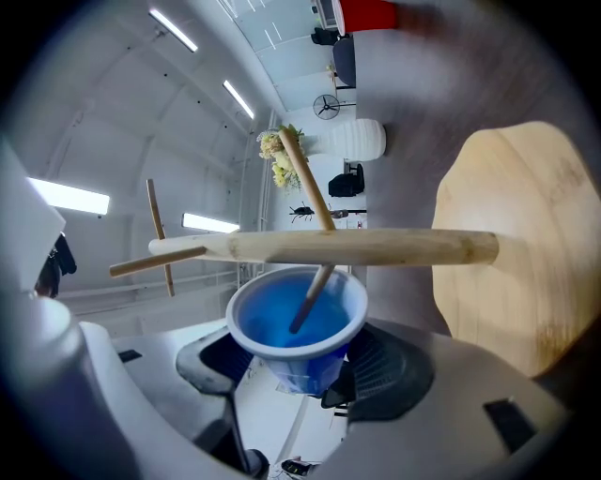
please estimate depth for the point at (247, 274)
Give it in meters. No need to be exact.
around 3.41 meters
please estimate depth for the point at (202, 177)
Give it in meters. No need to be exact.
around 2.64 meters
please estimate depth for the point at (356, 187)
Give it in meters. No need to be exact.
around 2.77 meters
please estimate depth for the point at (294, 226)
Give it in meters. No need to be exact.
around 3.59 meters
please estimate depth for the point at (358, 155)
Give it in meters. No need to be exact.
around 0.28 meters
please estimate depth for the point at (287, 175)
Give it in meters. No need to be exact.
around 0.36 meters
